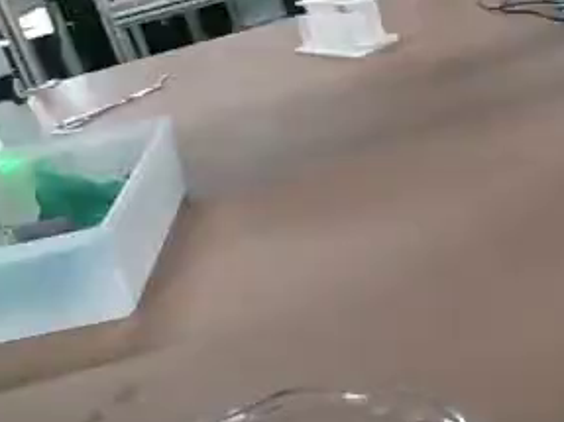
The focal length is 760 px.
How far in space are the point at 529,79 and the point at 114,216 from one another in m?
0.60

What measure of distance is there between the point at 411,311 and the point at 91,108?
1.17 metres

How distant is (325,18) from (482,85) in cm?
49.1

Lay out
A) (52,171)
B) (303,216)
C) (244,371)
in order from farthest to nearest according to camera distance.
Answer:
(52,171)
(303,216)
(244,371)

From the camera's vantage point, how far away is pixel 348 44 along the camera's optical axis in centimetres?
143.4

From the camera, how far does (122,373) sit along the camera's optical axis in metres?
0.68

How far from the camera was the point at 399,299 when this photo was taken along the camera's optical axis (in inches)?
25.23

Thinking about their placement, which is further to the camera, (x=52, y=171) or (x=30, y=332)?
(x=52, y=171)

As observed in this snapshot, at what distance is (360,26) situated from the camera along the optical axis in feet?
4.61

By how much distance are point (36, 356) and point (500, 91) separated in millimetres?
665

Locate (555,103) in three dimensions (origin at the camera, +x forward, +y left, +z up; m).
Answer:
(0.928, -0.348, 0.138)

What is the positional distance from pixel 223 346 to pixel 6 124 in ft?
2.60

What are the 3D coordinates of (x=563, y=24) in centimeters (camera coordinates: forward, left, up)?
(123.5, -47.8, 32.0)

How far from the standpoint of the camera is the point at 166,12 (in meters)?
2.58

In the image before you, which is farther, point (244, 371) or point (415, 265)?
point (415, 265)

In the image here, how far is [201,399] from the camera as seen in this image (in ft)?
2.00

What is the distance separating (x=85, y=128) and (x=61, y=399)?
0.92m

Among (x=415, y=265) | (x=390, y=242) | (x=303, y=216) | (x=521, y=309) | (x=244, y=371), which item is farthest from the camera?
(x=303, y=216)

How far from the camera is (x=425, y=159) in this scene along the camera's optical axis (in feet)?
2.92

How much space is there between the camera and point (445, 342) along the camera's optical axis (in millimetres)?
569

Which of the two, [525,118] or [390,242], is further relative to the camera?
[525,118]

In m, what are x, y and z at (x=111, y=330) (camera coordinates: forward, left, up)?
(0.752, 0.157, -0.112)

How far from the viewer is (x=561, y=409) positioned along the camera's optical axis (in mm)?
469
